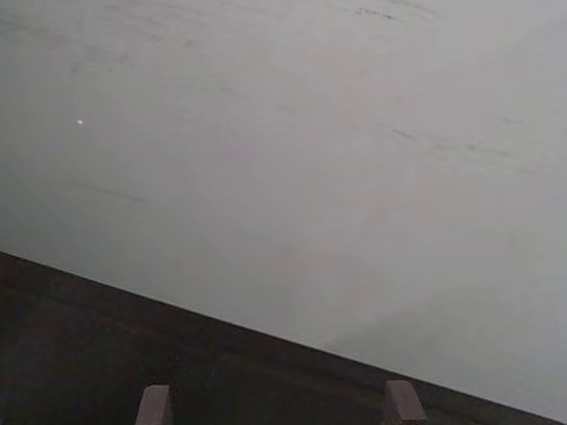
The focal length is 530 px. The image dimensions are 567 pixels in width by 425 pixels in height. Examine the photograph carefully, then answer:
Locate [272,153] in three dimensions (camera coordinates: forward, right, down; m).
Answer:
(0.682, -0.015, -0.075)

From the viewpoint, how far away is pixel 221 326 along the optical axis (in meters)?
0.425

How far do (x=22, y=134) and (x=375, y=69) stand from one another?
1.571ft

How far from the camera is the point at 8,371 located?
1.071 ft

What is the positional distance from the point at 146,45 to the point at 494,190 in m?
0.465

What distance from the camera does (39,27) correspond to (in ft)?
2.152

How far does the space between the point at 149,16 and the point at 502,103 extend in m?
0.433

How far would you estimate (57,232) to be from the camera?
2.475ft

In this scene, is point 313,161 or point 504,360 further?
point 504,360

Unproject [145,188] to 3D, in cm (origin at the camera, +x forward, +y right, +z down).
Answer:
(71.7, -18.9, -3.3)

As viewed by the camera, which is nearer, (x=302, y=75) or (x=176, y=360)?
(x=176, y=360)

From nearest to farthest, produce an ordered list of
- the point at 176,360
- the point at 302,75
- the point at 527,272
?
the point at 176,360, the point at 302,75, the point at 527,272

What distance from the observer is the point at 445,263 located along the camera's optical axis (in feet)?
2.326

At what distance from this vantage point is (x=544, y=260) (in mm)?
695

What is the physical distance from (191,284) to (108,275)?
0.413 feet

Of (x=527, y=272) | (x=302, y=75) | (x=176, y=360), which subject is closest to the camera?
(x=176, y=360)

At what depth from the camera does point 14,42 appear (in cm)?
66.6

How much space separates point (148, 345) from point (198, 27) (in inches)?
16.25

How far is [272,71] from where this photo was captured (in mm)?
648

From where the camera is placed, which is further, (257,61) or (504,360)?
(504,360)

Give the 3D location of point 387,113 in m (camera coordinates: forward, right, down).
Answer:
(0.651, 0.124, -0.120)

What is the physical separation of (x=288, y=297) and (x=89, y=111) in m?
0.370

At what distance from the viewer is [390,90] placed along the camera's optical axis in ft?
2.106
